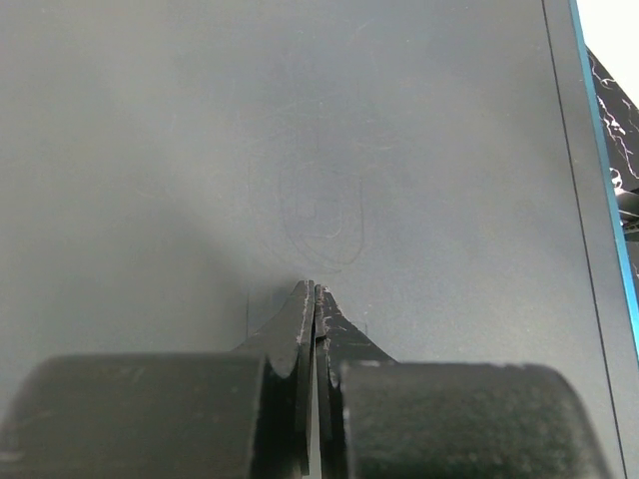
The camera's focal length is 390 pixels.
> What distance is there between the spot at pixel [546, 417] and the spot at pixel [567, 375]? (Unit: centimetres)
16.0 centimetres
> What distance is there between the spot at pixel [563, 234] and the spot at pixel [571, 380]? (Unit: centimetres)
6.4 centimetres
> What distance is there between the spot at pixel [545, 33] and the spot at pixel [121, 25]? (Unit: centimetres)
21.3 centimetres
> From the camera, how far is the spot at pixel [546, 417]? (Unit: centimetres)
3.2 centimetres
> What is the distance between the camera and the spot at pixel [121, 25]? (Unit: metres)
0.178 metres
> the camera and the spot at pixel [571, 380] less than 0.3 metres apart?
yep
